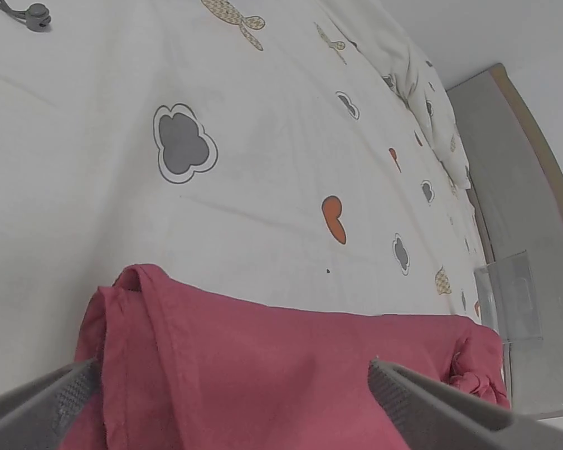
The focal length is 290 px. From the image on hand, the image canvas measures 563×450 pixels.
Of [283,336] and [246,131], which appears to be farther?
[246,131]

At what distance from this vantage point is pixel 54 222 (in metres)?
0.09

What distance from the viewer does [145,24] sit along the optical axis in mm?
148

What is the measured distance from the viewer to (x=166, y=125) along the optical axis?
0.471 feet

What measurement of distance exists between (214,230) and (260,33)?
0.764 feet

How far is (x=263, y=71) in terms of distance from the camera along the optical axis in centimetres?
24.0

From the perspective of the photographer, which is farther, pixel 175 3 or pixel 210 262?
pixel 175 3

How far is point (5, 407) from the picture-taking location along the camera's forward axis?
0.04 meters

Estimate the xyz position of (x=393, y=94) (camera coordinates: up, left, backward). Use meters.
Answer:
(0.312, -0.280, -0.659)

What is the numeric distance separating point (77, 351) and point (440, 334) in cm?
35.7

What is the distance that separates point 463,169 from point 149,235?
3.110 ft

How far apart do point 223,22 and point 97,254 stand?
0.763ft

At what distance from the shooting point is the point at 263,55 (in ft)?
0.83

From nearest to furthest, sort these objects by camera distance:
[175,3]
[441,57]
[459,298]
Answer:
[175,3] < [459,298] < [441,57]

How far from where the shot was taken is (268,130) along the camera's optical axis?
8.45 inches

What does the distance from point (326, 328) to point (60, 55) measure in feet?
0.66

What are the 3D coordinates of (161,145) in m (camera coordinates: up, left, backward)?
(0.042, 0.061, -0.138)

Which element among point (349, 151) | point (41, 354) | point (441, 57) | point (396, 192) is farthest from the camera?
point (441, 57)

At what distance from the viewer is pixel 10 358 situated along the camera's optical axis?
0.07 m

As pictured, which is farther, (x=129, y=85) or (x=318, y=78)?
(x=318, y=78)

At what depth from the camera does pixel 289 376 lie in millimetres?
121

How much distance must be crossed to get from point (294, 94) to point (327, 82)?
0.10 m

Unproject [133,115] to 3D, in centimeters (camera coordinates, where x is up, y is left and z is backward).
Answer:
(5.7, 7.4, -12.9)
